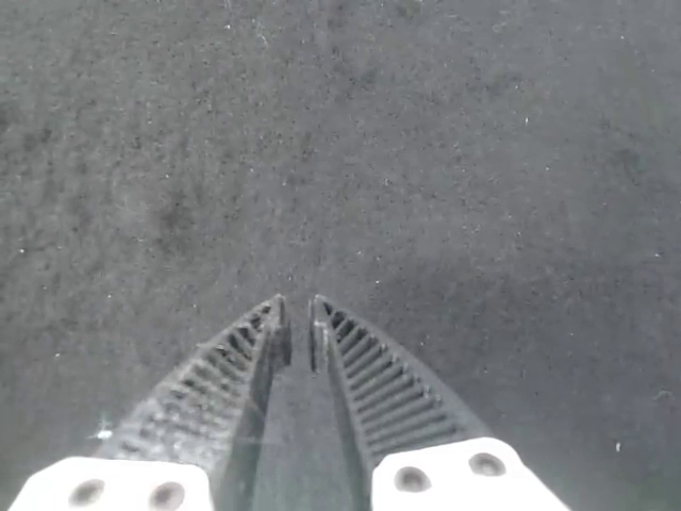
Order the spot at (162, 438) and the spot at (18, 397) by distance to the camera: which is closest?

the spot at (162, 438)

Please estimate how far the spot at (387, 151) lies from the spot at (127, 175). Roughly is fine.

4 in

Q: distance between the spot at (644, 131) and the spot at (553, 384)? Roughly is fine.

4 in

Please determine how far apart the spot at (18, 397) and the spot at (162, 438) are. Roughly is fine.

5 in

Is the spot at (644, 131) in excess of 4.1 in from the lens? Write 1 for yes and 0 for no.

1

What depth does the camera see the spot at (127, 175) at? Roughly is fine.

7 in

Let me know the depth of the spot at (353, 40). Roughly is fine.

8 in

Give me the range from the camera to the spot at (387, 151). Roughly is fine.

7 in

